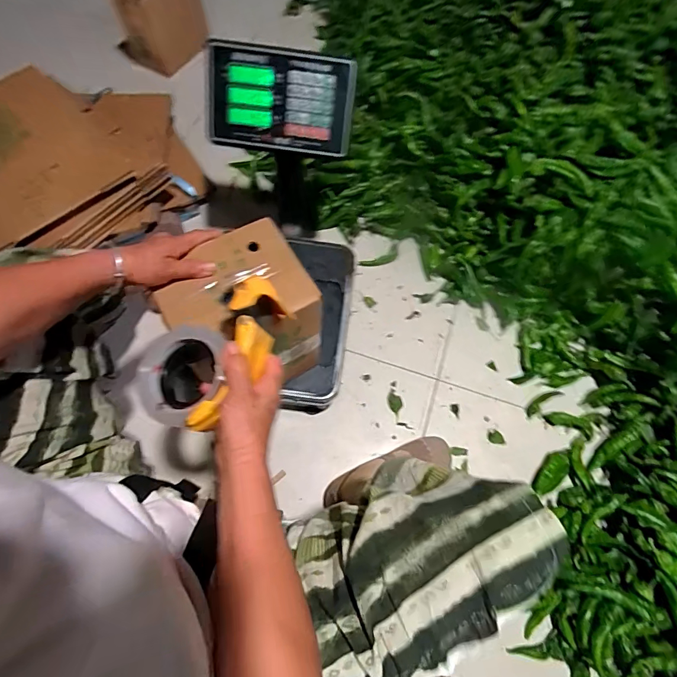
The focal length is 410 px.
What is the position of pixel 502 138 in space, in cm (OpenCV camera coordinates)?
(33.3, -40.6, 82.8)

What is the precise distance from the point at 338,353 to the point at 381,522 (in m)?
0.420

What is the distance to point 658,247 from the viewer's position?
2.361ft

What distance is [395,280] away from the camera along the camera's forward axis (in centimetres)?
92.1

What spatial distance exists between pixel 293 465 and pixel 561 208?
0.698 metres

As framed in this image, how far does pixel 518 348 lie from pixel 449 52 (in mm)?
759

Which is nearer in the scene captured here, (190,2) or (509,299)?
(509,299)

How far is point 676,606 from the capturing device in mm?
613

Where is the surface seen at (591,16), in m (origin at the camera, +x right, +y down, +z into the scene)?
(0.589, -0.749, 0.950)

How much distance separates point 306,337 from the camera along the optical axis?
1.973 ft

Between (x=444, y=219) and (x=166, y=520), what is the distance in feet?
2.605

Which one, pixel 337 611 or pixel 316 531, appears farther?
pixel 316 531

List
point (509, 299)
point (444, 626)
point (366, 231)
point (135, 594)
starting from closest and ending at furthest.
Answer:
point (135, 594)
point (444, 626)
point (509, 299)
point (366, 231)

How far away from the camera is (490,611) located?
1.003 ft

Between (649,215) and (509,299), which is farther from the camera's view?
(509,299)

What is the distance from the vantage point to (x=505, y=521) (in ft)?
1.074

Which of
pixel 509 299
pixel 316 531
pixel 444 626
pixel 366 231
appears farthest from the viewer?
pixel 366 231

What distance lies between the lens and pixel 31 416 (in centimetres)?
43.4

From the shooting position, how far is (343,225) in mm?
967

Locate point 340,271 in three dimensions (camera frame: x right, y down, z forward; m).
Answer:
(0.004, -0.134, 0.812)

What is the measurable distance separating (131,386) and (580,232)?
2.972ft

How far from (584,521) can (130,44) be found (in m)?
1.519

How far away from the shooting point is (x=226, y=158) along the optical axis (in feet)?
3.304
